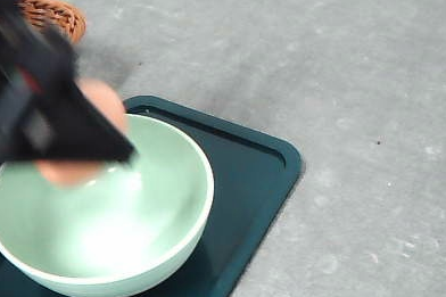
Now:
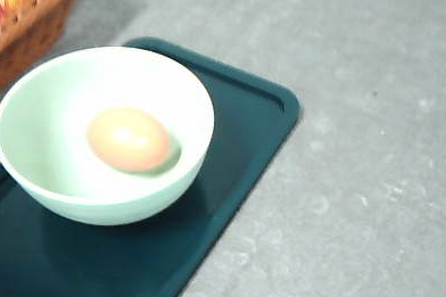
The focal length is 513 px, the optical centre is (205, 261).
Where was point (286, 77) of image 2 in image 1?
[286, 130]
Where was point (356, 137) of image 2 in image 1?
[362, 189]
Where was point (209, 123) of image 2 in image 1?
[209, 188]
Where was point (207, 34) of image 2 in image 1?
[204, 89]
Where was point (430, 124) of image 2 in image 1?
[438, 172]
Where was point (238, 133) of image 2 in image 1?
[239, 191]
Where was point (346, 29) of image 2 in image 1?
[345, 76]
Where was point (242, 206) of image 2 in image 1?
[247, 269]
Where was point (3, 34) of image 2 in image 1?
out of view
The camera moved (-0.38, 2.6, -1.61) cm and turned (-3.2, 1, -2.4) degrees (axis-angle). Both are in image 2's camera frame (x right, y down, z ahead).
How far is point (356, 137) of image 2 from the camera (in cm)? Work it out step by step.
In image 1: (362, 189)
Lens distortion: small
Corrected for the turn = (362, 189) rotated by (3.2, -1, 2.4) degrees = (357, 166)
Shift in y = 166 - 137 = 29 px
Pixels from centre = 166 - 261 = -95 px
Depth = (focal length × move down - pixels from centre × move ahead) / shift = (513 × 2.6 - (-95) × (-1.61)) / 29 = (1333.8 - 152.95) / 29 = 1180.85 / 29 = 40.7 cm
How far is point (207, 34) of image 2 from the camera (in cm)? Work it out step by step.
In image 1: (204, 89)
Lens distortion: small
Corrected for the turn = (204, 89) rotated by (3.2, -1, 2.4) degrees = (203, 56)
Shift in y = 56 - 34 = 22 px
Pixels from centre = 56 - 261 = -205 px
Depth = (focal length × move down - pixels from centre × move ahead) / shift = (513 × 2.6 - (-205) × (-1.61)) / 22 = (1333.8 - 330.05) / 22 = 1003.75 / 22 = 45.6 cm
